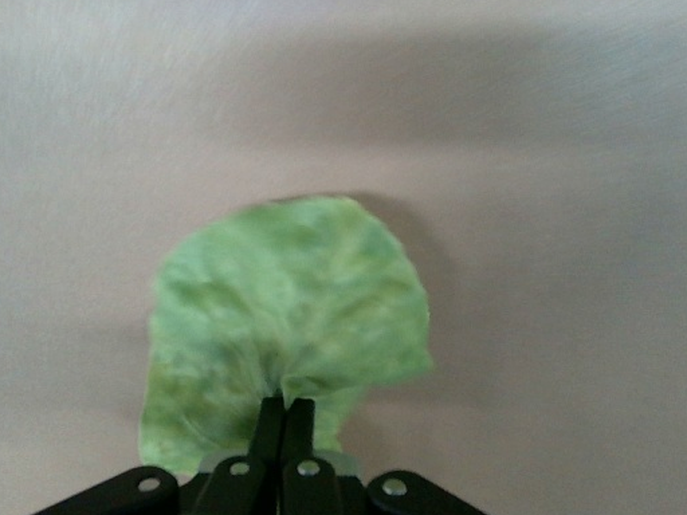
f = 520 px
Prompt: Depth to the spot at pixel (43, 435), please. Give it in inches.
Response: 7.7 inches.

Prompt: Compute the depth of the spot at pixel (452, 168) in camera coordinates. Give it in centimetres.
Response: 16.7 centimetres.

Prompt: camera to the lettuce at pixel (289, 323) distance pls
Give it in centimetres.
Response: 15.9 centimetres.

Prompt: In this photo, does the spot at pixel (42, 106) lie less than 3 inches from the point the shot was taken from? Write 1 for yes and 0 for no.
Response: 0

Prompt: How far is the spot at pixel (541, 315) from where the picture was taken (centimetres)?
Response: 18.6 centimetres.

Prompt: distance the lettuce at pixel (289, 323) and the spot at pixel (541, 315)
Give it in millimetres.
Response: 90 millimetres.

